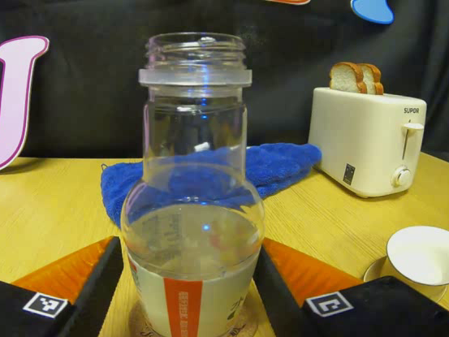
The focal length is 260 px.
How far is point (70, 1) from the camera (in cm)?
36.6
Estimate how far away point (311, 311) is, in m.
0.061
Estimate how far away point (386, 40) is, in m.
0.460
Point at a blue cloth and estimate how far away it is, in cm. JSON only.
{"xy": [279, 162], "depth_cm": 36.7}
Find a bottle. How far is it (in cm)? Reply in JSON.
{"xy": [192, 205], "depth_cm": 9.3}
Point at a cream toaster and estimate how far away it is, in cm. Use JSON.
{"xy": [366, 126], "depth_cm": 28.0}
